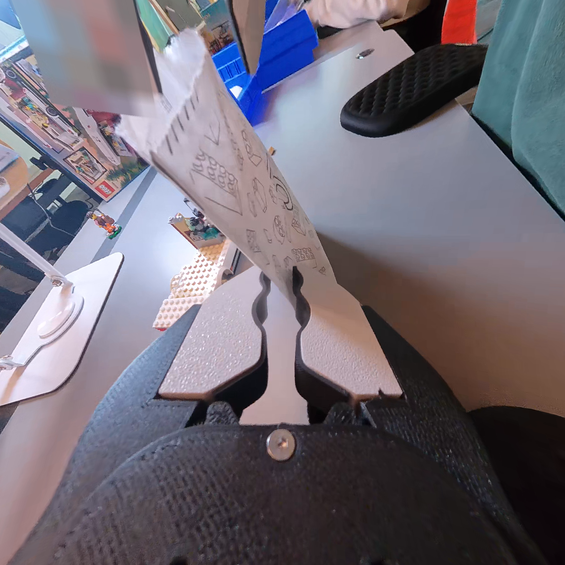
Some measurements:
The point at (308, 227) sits 6.5 inches from the camera.
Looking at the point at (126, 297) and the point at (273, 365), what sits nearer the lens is the point at (273, 365).
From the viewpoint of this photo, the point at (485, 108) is 9.5 inches away.
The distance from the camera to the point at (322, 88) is 18.1 inches.
